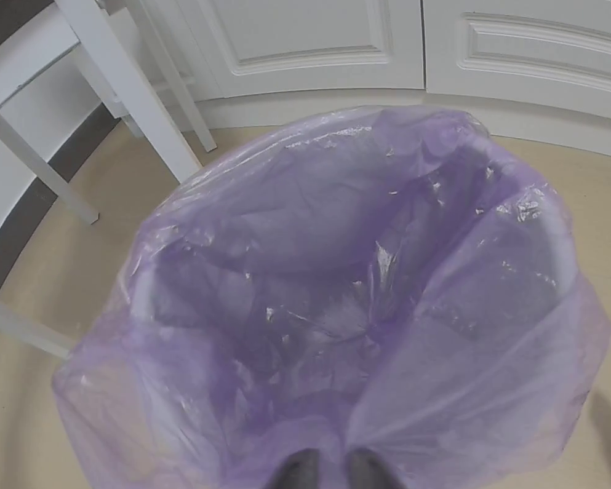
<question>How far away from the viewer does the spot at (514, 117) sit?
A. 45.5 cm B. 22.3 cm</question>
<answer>A. 45.5 cm</answer>
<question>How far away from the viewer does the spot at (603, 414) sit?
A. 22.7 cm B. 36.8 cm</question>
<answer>A. 22.7 cm</answer>
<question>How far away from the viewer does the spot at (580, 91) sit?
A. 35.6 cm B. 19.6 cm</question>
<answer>A. 35.6 cm</answer>
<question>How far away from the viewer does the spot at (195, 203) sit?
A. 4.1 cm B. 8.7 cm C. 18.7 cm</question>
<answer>C. 18.7 cm</answer>
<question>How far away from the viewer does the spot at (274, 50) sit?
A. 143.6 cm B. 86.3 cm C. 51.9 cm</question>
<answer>C. 51.9 cm</answer>
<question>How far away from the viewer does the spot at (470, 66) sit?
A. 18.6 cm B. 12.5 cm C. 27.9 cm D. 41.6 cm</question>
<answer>D. 41.6 cm</answer>
